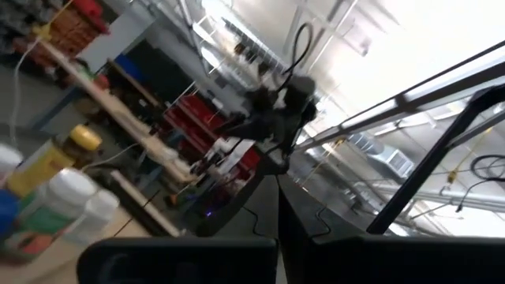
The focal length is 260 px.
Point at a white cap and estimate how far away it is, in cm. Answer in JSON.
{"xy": [72, 185], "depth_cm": 31.7}
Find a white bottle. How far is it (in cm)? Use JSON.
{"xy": [84, 231], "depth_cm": 42.0}
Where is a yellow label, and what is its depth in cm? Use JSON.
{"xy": [35, 173], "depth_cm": 40.5}
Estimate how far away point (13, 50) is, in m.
2.82
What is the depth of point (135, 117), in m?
2.44
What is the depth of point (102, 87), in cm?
227.1
